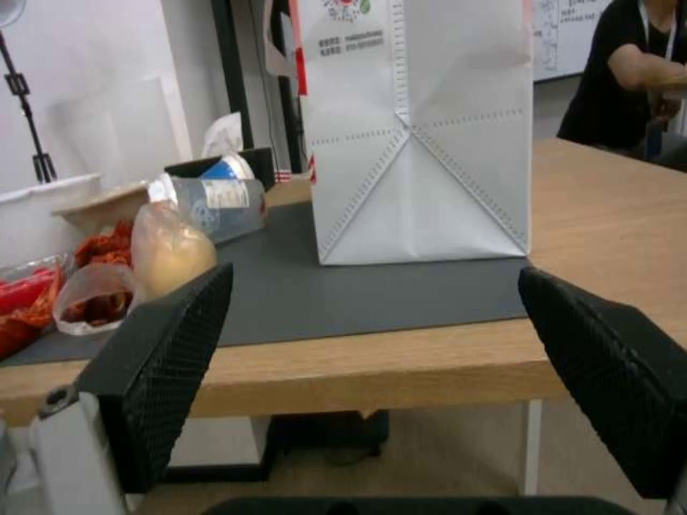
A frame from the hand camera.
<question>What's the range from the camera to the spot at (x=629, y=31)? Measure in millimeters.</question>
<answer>1259 mm.</answer>
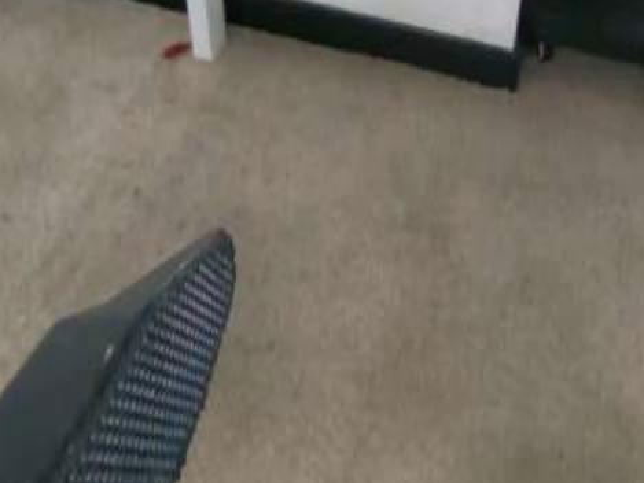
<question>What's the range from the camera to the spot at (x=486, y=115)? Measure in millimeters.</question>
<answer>878 mm.</answer>
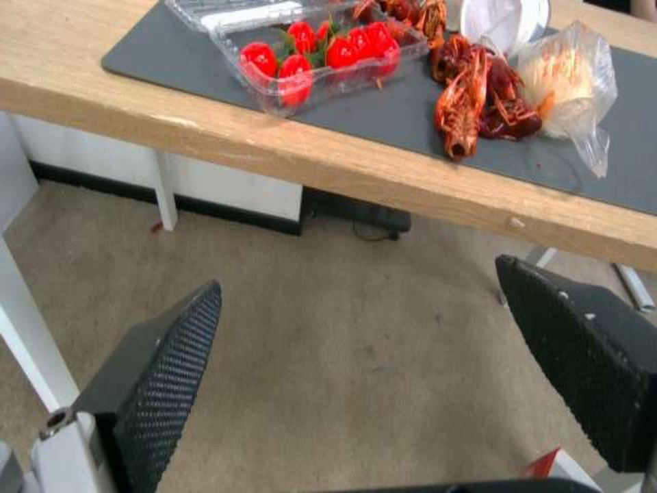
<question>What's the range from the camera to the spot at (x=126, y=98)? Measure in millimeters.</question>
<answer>241 mm.</answer>
